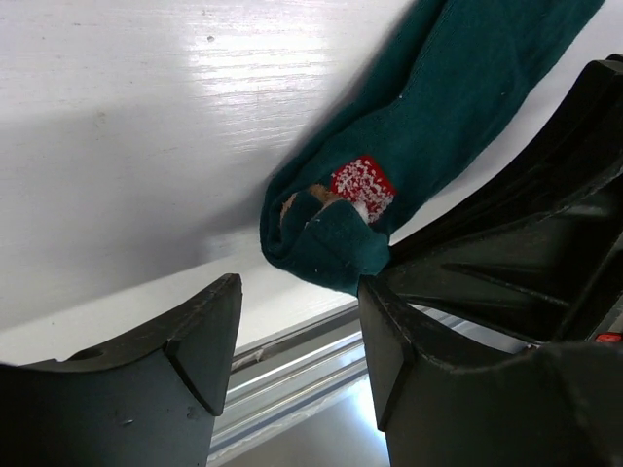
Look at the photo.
How far across, left or right, is the teal sock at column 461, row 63 from the jaws?
1) right by 6.4 cm
2) left by 6.4 cm
Answer: 1
Along the approach vector, what's the offset from the TCP to the teal sock?
1) 13.5 cm
2) 6.6 cm
Answer: 2
